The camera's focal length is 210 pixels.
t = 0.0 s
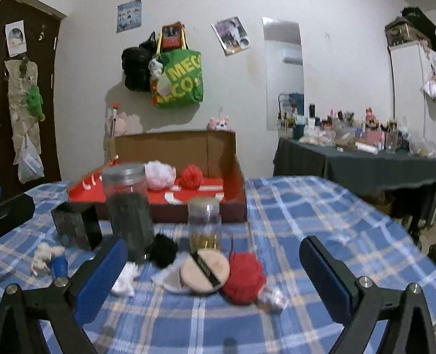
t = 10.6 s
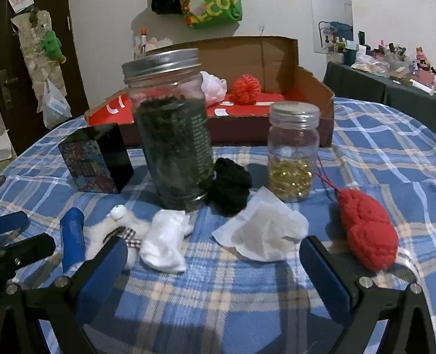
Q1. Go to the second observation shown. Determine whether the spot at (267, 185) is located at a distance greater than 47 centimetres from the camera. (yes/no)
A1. no

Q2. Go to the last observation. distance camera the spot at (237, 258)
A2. Somewhere near 13.7 centimetres.

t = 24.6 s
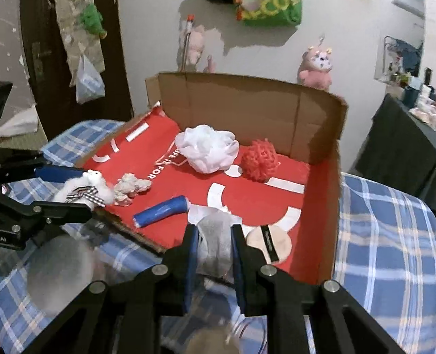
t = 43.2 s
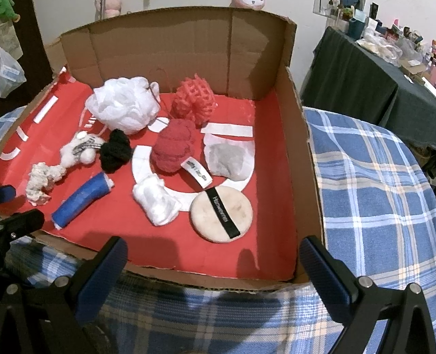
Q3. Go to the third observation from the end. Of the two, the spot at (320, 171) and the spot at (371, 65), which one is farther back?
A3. The spot at (371, 65) is farther.

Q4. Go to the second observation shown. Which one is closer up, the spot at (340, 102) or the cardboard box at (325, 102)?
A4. Looks like the cardboard box at (325, 102).

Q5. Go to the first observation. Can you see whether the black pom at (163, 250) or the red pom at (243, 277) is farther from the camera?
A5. The black pom, it's more distant.

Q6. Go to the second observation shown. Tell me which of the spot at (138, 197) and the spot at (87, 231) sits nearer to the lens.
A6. It looks like the spot at (87, 231) is nearer.

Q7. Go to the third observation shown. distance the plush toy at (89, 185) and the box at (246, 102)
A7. Straight line: 28.1 centimetres.

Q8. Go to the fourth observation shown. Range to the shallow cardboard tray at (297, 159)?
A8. Depth: 16.7 centimetres.

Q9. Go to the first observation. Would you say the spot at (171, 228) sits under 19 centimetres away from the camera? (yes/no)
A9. no

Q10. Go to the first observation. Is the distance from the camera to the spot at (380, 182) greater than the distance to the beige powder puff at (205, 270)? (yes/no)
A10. yes

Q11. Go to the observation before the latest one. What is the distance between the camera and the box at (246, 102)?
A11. It's about 34.8 centimetres away.

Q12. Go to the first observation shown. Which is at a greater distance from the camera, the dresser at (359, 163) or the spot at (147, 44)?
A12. Probably the spot at (147, 44).

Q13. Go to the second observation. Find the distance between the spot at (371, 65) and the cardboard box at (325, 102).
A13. It's about 98.1 centimetres.

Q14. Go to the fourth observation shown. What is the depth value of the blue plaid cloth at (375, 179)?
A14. That's 21.8 centimetres.

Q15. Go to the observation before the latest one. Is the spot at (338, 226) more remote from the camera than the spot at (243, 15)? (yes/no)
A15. no

